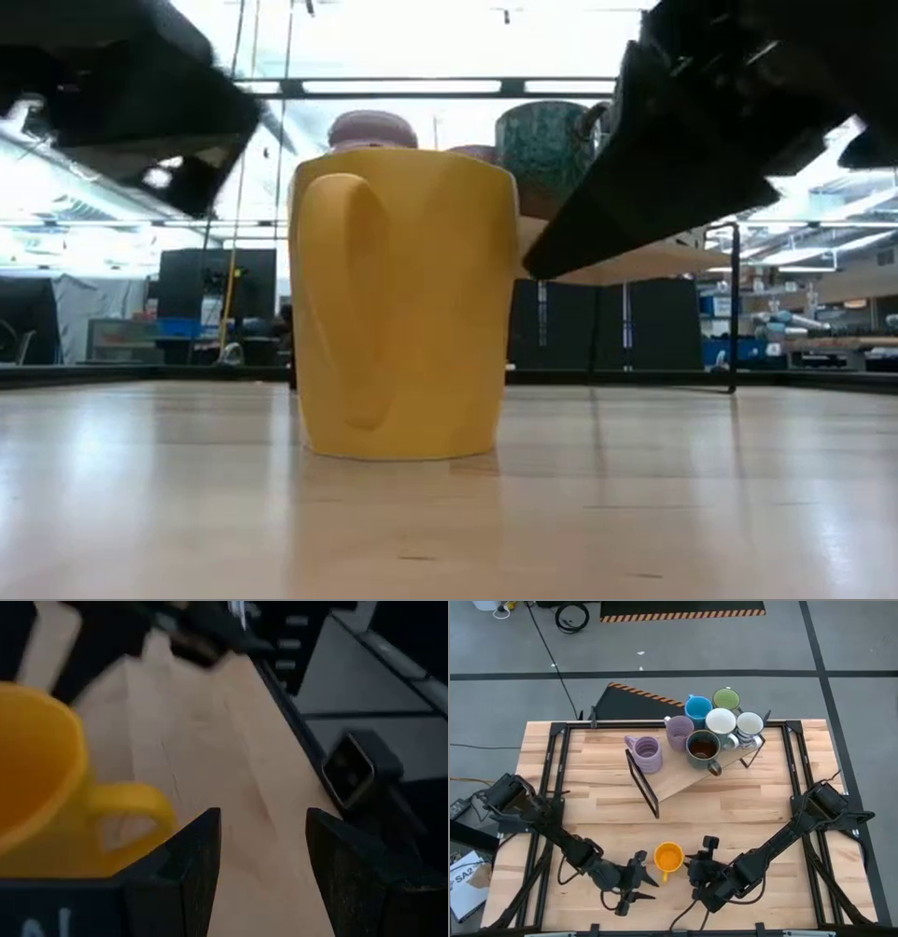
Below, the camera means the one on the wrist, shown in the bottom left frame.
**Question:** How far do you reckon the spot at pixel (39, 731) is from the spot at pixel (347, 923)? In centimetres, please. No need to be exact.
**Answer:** 13

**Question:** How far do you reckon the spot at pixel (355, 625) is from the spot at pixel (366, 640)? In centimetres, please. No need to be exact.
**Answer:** 22

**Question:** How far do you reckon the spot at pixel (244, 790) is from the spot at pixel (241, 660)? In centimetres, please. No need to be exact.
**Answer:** 21

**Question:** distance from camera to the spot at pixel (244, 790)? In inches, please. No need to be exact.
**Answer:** 9

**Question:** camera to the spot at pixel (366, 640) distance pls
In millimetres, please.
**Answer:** 2717

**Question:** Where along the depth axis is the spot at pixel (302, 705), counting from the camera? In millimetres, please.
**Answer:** 1894

